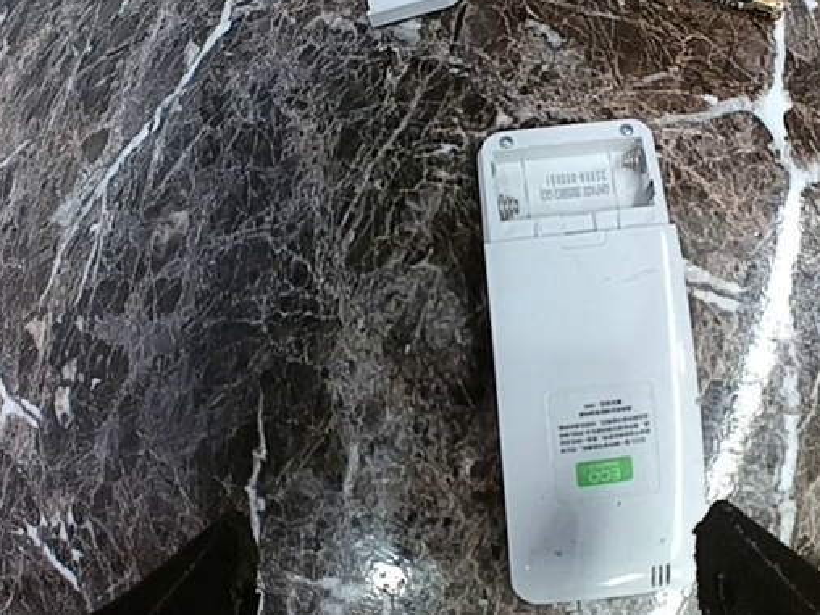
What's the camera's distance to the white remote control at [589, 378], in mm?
Roughly 140 mm from the viewpoint.
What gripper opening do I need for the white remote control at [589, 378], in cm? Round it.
About 5 cm, judging by the image.
